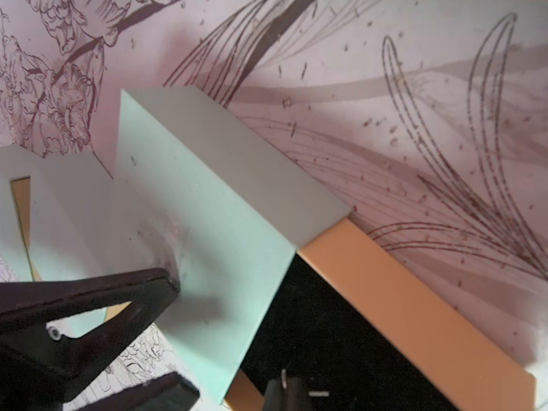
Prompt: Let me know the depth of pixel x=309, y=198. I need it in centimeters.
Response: about 11.9 centimeters

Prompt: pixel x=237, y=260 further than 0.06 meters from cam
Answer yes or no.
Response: yes

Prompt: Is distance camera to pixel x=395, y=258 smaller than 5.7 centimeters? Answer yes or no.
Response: no

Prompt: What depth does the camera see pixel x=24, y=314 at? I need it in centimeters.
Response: about 12.2 centimeters

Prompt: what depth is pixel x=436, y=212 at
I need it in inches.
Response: about 4.1 inches

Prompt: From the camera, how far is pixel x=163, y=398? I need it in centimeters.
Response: about 10.2 centimeters

